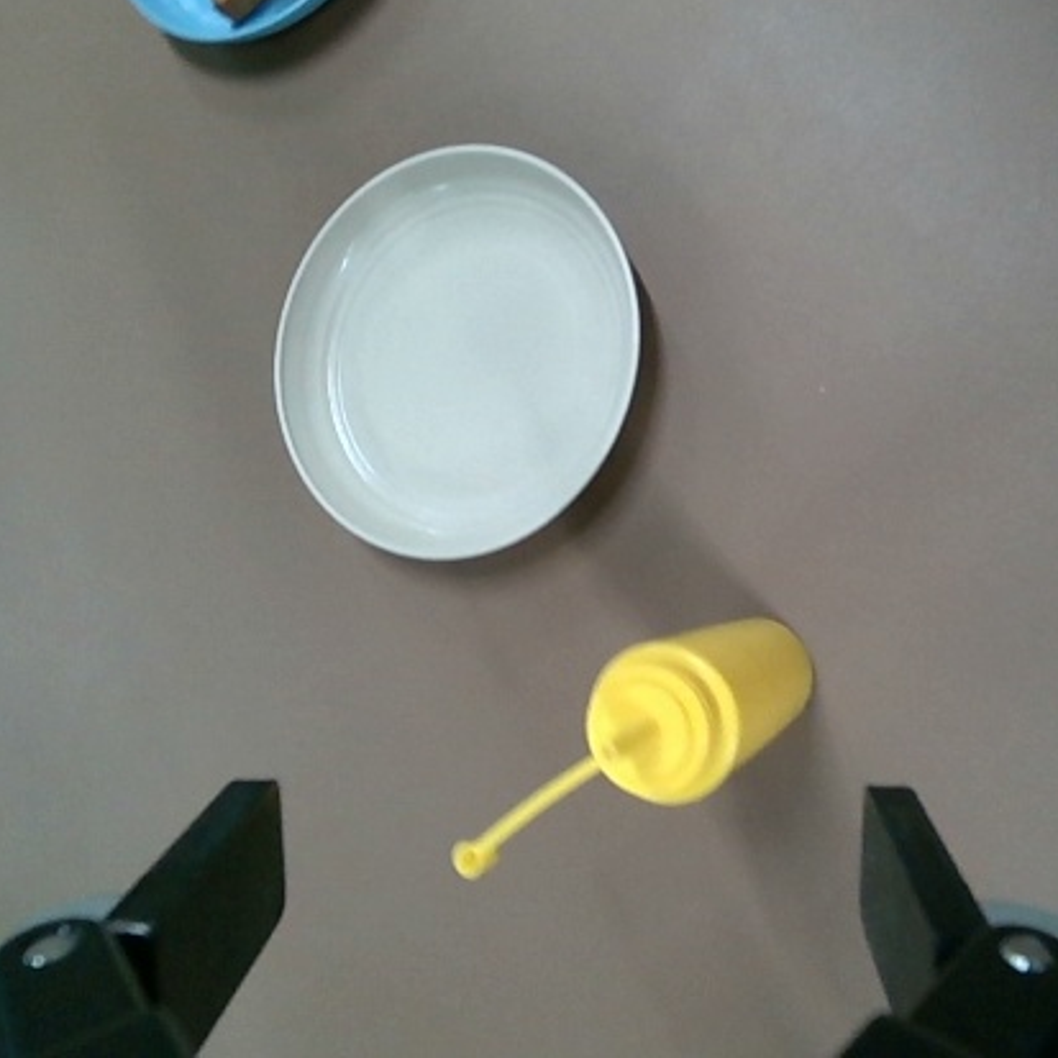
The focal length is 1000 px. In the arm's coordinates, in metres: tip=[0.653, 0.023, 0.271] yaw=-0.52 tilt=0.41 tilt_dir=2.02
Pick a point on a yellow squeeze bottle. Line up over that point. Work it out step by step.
Yellow squeeze bottle: pixel (687, 705)
Spot straight below the gripper: (835, 653)
Gap right in the picture ~ -0.020 m
Gap up in the picture ~ -0.001 m
Picture right, in the arm's axes = (cos(yaw), sin(yaw)) = (cos(-0.52), sin(-0.52)) = (0.868, -0.497)
Picture up, in the arm's axes = (-sin(yaw), cos(yaw)) = (0.497, 0.868)
Move = gap right * picture right + gap up * picture up = -0.020 * (0.868, -0.497) + (-0.001) * (0.497, 0.868) = (-0.018, 0.009) m
Target = tip + move = (0.653, 0.023) + (-0.018, 0.009) = (0.635, 0.032) m
Distance to move = sqrt((-0.018)**2 + 0.009**2) = 0.02012 m
Lined up before the move (within 0.02 m)? 0.02012 >= 0.02, so no
